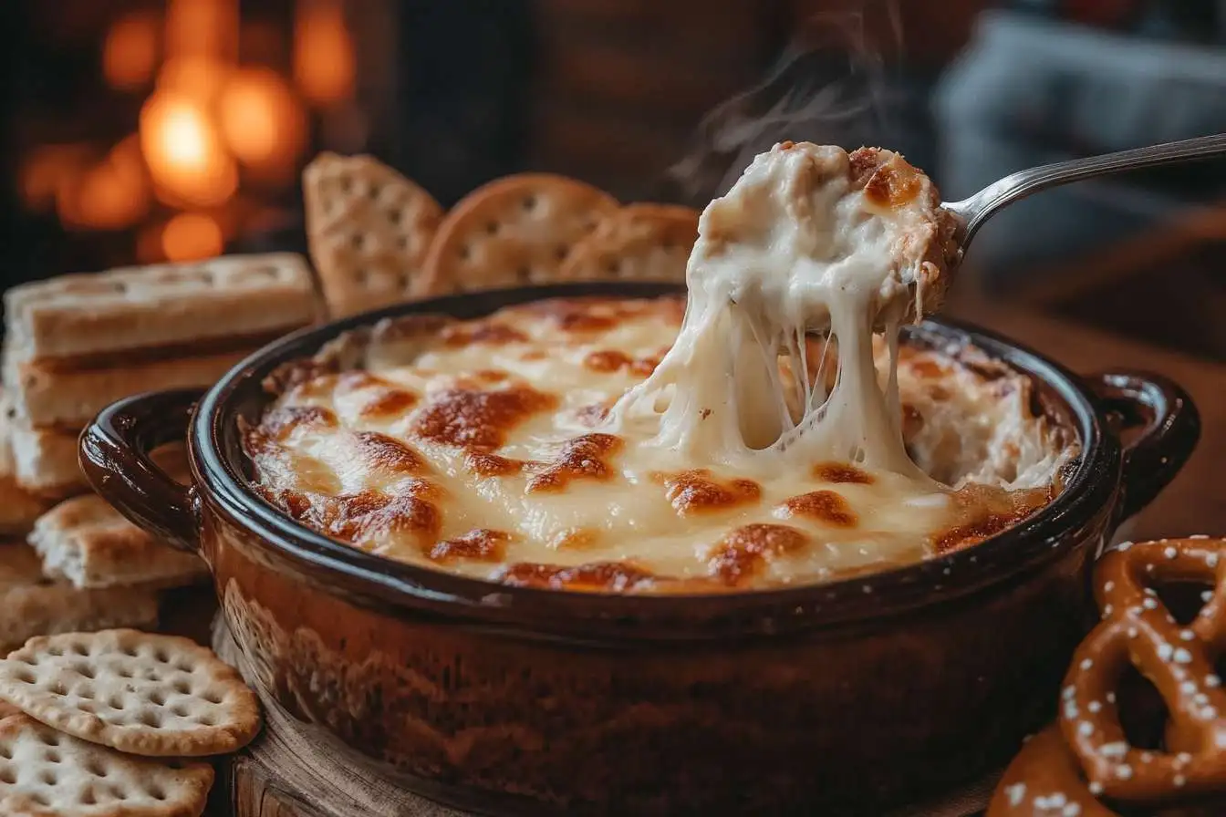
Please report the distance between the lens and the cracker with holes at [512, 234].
53.9 cm
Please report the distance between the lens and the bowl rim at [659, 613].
34.3 cm
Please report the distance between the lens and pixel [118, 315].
47.8 cm
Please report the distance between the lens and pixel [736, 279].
40.6 cm
